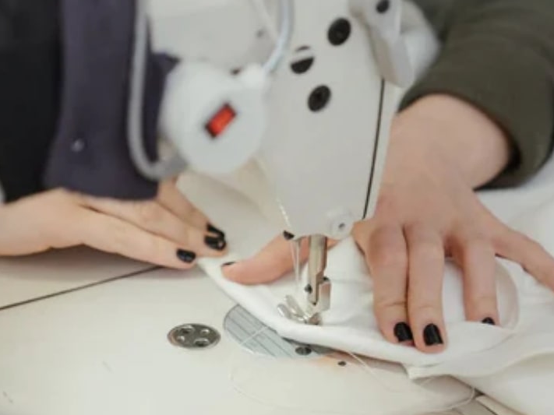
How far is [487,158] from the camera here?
0.86 metres

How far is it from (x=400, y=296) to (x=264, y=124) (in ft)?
0.82

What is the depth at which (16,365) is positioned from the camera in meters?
0.67

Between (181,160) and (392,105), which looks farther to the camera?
(392,105)

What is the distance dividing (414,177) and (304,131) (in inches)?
10.7

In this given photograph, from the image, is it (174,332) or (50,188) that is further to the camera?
(174,332)

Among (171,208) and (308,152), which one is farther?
(171,208)

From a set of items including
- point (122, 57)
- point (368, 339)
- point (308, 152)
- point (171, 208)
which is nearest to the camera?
point (122, 57)

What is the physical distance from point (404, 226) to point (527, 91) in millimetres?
206

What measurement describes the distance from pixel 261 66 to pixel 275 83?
0.01 metres

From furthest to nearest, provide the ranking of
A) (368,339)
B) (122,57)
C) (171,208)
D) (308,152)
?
(171,208), (368,339), (308,152), (122,57)

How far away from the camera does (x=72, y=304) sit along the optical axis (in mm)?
738

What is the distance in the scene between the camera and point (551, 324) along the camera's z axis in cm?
68

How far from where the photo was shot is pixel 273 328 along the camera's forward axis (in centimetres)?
71

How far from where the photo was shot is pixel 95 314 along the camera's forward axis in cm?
73

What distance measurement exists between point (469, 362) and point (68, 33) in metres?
0.33

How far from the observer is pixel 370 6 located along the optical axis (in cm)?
53

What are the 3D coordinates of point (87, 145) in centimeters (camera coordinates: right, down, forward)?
(-8, -3, 46)

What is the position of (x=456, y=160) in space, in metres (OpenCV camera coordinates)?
(0.13, -0.03, 0.83)

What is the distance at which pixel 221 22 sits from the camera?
1.61ft

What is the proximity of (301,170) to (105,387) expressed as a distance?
0.18 m

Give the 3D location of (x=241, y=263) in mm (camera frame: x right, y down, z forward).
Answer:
(-23, 37, 755)

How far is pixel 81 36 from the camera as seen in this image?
1.45ft
